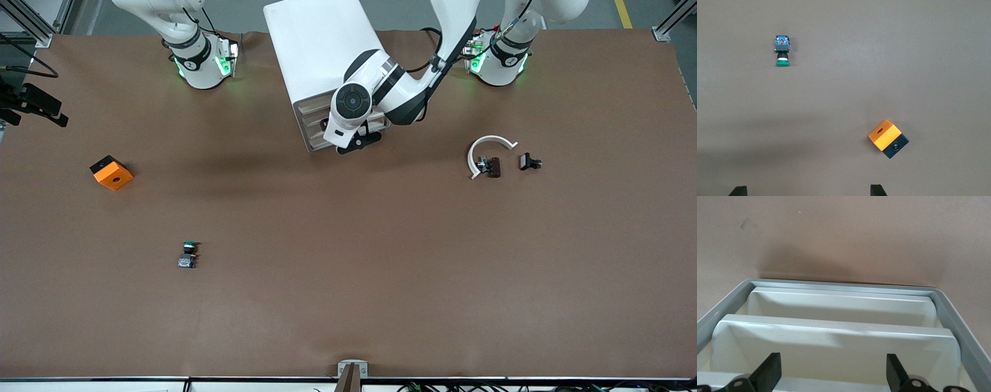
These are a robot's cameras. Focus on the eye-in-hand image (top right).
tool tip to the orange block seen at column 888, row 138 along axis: 380 millimetres.
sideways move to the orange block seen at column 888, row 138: Right 186 millimetres.
